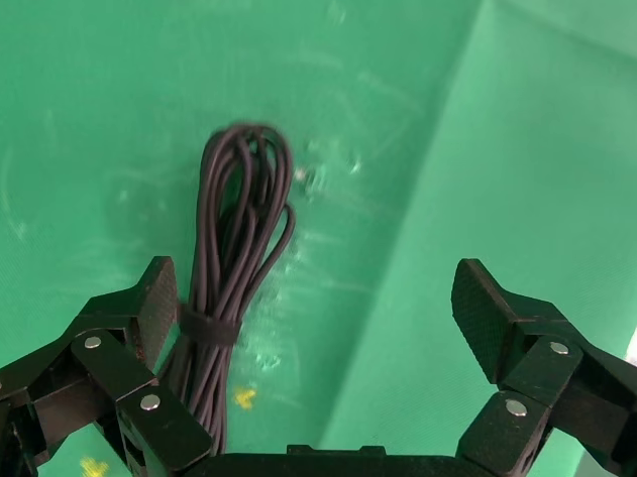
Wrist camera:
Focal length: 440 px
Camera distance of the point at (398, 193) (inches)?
Its depth is about 8.1 inches.
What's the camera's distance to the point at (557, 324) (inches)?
4.7 inches, roughly.
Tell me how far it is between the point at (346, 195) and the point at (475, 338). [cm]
Around 8.8 centimeters.
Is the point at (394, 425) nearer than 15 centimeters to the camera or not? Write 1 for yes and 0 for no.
0
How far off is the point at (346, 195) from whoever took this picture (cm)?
Roughly 20.2 centimeters from the viewpoint.
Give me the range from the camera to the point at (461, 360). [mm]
It's roughly 223 millimeters from the lens.
